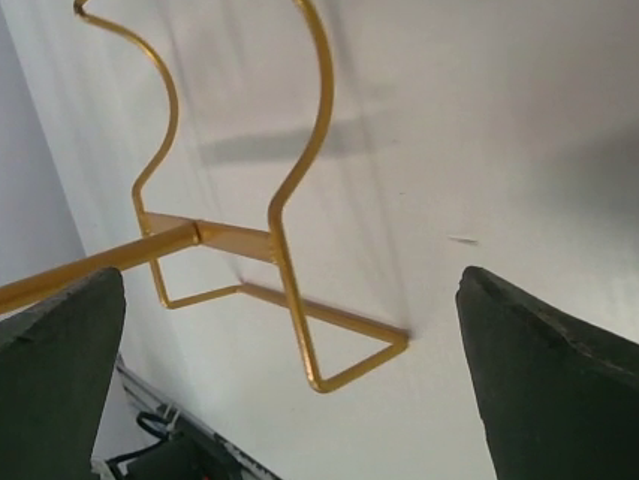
Operator: how far away is pixel (147, 355) from the camera in this shot
Robot: approx. 25.2 in
Operator: how far away is pixel (190, 141) from the camera in this shot
Robot: approx. 13.8 in
Operator: how far away is pixel (108, 413) from the camera in this shot
Robot: approx. 32.8 in
Operator: how far away is pixel (65, 426) from the camera in this shot
Robot: approx. 4.3 in
